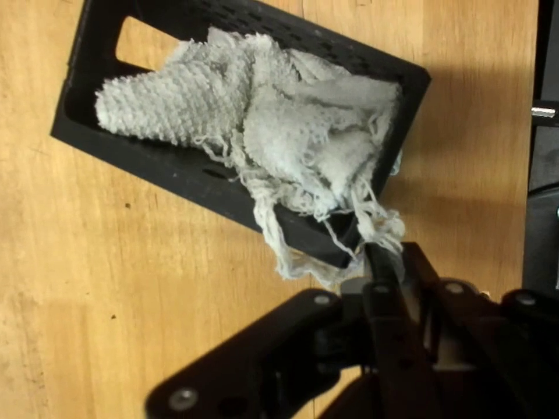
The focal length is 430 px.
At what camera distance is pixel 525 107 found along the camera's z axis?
0.253 m

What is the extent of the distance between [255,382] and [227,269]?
0.235 m

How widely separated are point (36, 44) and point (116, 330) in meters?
0.227

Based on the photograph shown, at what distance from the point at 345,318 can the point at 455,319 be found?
3.0 cm

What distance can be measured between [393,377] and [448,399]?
0.012 m

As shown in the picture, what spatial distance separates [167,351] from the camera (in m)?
0.349

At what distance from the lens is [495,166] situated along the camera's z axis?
0.263 metres

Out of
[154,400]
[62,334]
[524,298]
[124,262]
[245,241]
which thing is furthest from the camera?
[62,334]

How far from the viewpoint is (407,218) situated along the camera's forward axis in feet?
0.928

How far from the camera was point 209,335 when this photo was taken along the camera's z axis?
1.106ft

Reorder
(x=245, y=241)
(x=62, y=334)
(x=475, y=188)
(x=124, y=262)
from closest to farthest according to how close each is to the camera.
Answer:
(x=475, y=188) < (x=245, y=241) < (x=124, y=262) < (x=62, y=334)

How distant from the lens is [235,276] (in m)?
0.323

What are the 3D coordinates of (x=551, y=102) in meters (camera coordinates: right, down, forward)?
(0.203, -0.080, 0.303)

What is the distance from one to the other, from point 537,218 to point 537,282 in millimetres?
59

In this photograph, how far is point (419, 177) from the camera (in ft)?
0.908

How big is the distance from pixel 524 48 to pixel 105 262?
1.094ft

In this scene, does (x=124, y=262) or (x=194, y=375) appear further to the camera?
(x=124, y=262)

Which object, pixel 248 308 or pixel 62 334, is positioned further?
pixel 62 334

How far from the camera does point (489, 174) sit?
0.265 m

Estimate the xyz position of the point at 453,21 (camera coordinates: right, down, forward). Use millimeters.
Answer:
(108, -116, 257)

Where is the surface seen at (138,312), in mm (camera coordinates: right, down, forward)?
(-111, 82, 350)

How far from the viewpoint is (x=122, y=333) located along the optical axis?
357mm
